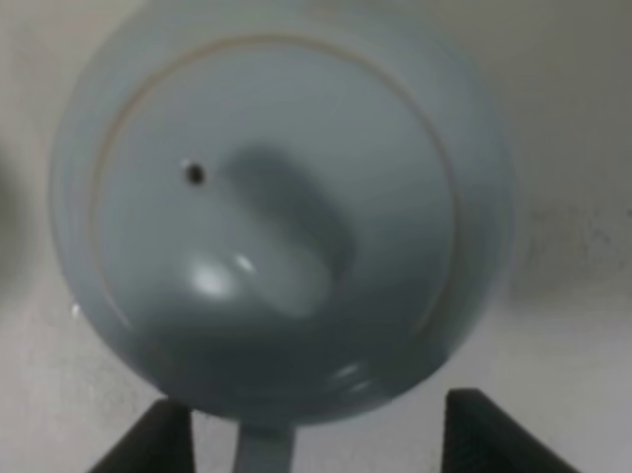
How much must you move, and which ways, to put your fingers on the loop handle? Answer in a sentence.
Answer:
The end effector reaches the loop handle with its fingertips after moving 0.9 cm to the left, 4.3 cm down and 3.7 cm forward.
